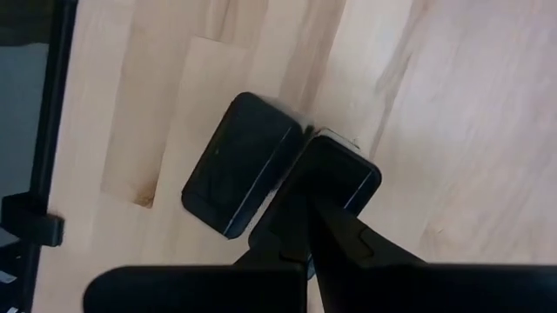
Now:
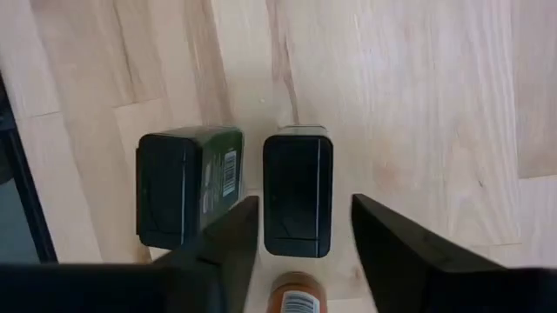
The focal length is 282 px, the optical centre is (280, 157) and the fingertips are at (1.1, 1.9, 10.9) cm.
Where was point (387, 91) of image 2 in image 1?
[483, 161]
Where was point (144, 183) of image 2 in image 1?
[219, 143]
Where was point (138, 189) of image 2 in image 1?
[210, 147]
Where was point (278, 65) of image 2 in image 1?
[387, 79]
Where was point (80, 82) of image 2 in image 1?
out of view
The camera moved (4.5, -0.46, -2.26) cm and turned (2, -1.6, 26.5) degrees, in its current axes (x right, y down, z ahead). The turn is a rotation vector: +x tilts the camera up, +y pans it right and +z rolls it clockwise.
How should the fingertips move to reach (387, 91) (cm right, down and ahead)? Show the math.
Match in image 1: (483, 161)
Lens distortion: small
With the camera's turn undone = (483, 161) rotated by (-2, 1.6, -26.5) degrees = (476, 76)
Disparity in x = 476 − 387 = 89 px
Pixels from centre = 476 − 280 = 196 px
Depth = (focal length × move right − pixels from centre × move ahead) / disparity = (282 × 4.5 − 196 × (-2.26)) / 89 = (1269 − (-442.96)) / 89 = 1711.96 / 89 = 19.2 cm
Right of the camera = (x − centre x) × depth / focal length = (387 − 280) × 19.2 / 282 = 7.3 cm
Down from the camera = (y − centre y) × depth / focal length = (91 − 157) × 19.2 / 282 = -4.5 cm
Offset = (right, down, depth) − fingertips = (7.3, -4.5, 19.2) − (1.1, 1.9, 10.9) = (6.2, -6.4, 8.3) cm
Would closing now pinch that exact spot? no
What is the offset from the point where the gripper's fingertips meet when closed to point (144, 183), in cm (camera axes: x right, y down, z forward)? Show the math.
Match in image 1: (219, 143)
Lens distortion: small
With the camera's turn undone = (219, 143) rotated by (-2, 1.6, -26.5) degrees = (229, 179)
Disparity in x = 229 − 144 = 85 px
Pixels from centre = 229 − 280 = -51 px
Depth = (focal length × move right − pixels from centre × move ahead) / disparity = (282 × 4.5 − (-51) × (-2.26)) / 85 = (1269 − 115.26) / 85 = 1153.74 / 85 = 13.6 cm
Right of the camera = (x − centre x) × depth / focal length = (144 − 280) × 13.6 / 282 = -6.6 cm
Down from the camera = (y − centre y) × depth / focal length = (183 − 157) × 13.6 / 282 = 1.3 cm
Offset = (right, down, depth) − fingertips = (-6.6, 1.3, 13.6) − (1.1, 1.9, 10.9) = (-7.7, -0.6, 2.7) cm
Would closing now pinch that exact spot? no
